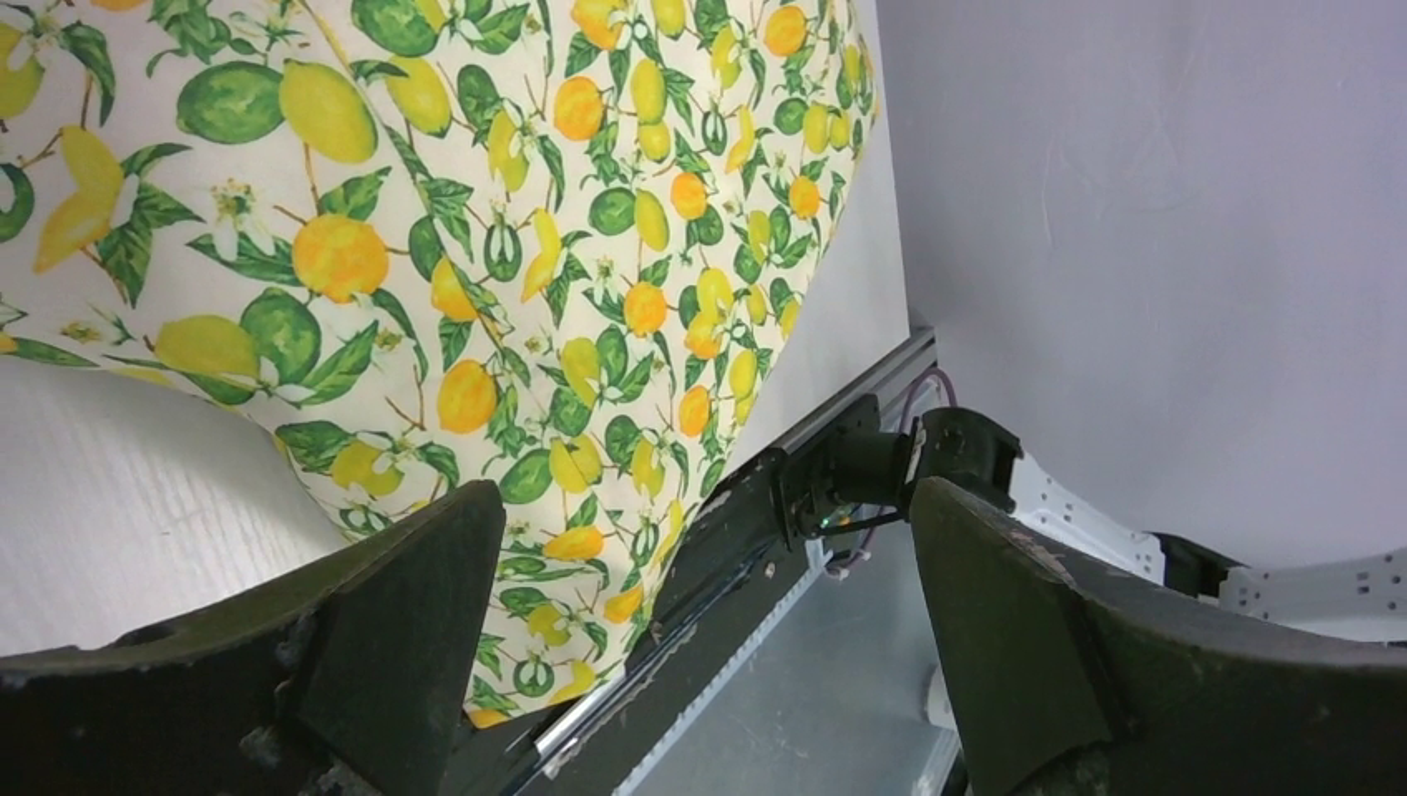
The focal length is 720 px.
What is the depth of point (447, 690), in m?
0.116
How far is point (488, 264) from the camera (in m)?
0.228
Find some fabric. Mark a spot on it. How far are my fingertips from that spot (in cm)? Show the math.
Where the fingertips would meet: at (704, 490), depth ≈ 14.9 cm
Fabric: at (432, 224), depth ≈ 20.5 cm
Forward = object depth − fingertip depth = 20.5 − 14.9 = 5.6 cm
Right of the fingertips ≈ -7.9 cm
Down from the fingertips ≈ -6.9 cm
Distance = √(forward² + right² + down²) = √(5.6² + (-7.9)² + (-6.9)²) = 11.9 cm
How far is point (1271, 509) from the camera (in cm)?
73.4
